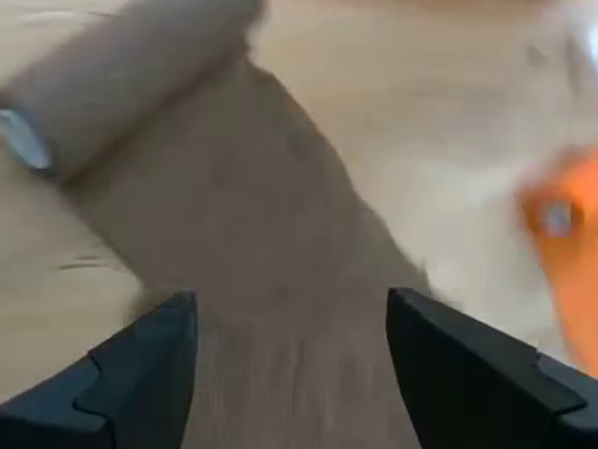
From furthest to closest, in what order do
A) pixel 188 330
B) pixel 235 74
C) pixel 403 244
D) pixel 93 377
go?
pixel 403 244 → pixel 235 74 → pixel 188 330 → pixel 93 377

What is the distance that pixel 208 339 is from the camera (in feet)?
0.633

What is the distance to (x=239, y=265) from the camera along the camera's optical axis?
0.204 metres

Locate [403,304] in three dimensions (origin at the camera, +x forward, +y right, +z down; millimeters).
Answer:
(100, 19, 15)

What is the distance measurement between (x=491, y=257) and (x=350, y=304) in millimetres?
111

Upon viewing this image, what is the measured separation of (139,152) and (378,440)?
16.8 cm

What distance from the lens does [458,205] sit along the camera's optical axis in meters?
0.292

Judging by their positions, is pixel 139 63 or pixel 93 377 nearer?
pixel 93 377

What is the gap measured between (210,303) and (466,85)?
20.5cm

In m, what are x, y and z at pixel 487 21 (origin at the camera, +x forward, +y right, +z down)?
(0.326, 0.114, -0.125)

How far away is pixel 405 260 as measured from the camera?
10.31 inches

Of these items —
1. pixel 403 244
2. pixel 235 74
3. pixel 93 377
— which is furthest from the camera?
pixel 403 244

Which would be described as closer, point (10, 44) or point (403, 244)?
point (10, 44)

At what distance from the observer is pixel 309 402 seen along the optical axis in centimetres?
21.8

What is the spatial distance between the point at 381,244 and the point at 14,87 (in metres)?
0.174

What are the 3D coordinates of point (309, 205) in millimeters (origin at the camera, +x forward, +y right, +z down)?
(229, 4, -8)

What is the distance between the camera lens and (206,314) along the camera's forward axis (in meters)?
0.194

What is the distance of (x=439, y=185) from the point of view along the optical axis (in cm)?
28.4

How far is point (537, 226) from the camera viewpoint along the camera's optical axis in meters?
0.328

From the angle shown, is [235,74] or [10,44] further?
[235,74]

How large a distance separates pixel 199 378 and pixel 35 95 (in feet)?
0.376

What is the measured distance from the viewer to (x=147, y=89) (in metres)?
0.161

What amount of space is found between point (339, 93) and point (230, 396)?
146 millimetres
